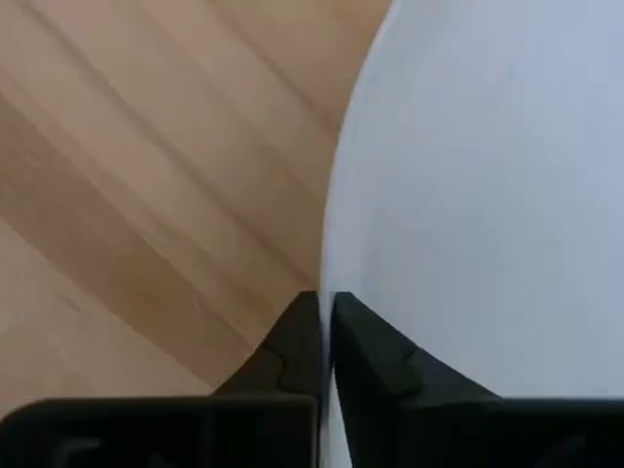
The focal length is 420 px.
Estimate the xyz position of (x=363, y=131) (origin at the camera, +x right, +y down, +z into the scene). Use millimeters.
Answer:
(14, -29, 121)

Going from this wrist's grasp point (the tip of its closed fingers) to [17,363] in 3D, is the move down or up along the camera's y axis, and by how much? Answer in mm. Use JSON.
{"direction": "down", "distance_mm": 22}

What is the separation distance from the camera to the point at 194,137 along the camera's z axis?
0.13m

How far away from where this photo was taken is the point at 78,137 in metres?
0.12

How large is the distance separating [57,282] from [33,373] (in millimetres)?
31

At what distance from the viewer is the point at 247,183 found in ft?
0.42

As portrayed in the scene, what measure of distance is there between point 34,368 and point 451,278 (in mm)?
134

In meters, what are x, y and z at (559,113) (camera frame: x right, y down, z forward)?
(0.078, -0.038, 0.136)

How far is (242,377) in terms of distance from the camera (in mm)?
63

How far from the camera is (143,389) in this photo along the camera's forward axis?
0.434 ft

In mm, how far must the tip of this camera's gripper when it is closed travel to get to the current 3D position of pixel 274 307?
30

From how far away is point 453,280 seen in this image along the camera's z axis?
132 mm

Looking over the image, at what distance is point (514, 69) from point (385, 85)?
42mm

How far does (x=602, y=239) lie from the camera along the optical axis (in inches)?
5.65

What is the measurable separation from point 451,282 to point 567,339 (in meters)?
0.05

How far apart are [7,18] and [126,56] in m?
0.04

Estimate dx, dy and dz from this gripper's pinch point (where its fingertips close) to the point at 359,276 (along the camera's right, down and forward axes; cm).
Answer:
(0.8, -0.7, 1.3)

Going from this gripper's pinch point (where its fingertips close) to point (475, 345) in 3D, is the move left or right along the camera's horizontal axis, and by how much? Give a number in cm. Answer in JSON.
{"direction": "right", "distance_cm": 4.6}

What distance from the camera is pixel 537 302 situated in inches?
5.50

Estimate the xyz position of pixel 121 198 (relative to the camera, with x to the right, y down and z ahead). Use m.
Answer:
(-0.058, -0.011, 0.126)

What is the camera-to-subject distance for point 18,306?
0.13m

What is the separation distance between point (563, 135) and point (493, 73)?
0.03 metres
